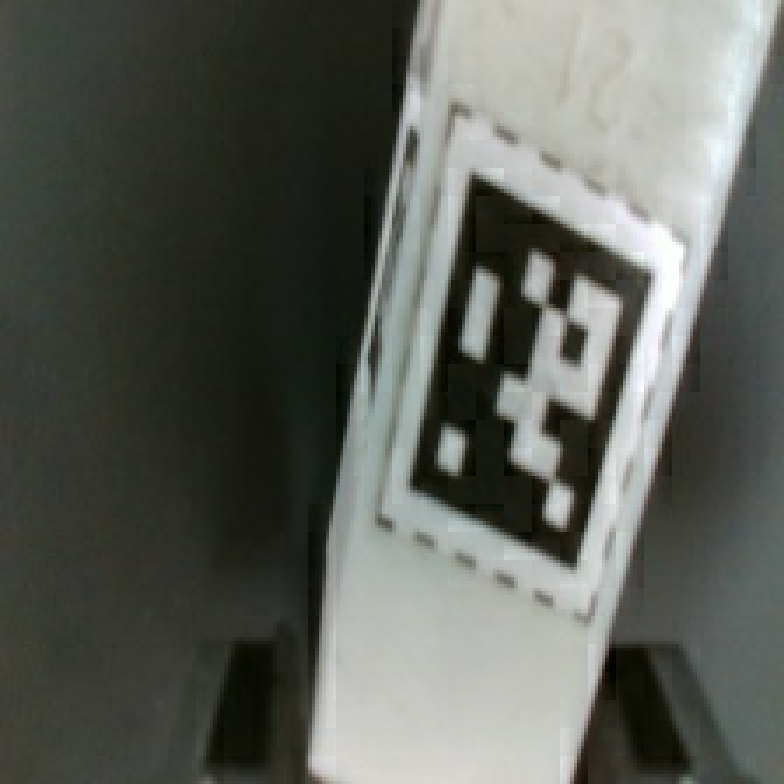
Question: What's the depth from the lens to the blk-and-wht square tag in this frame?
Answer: It's 6.3 cm away.

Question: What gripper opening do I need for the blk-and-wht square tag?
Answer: Roughly 2.8 cm.

